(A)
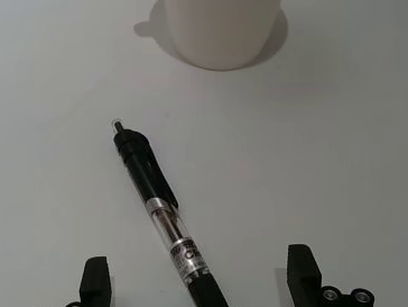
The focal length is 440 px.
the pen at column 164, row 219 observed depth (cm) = 20.9
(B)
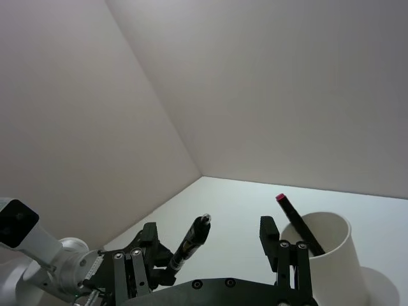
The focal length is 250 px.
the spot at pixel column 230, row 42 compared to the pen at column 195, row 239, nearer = pen at column 195, row 239
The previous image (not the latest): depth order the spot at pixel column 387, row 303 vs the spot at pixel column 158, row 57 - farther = spot at pixel column 158, row 57
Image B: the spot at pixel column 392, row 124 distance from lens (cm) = 40.0
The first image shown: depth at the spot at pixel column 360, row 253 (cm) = 22.3
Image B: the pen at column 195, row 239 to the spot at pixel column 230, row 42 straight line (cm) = 51.2
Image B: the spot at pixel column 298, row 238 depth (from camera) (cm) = 35.0
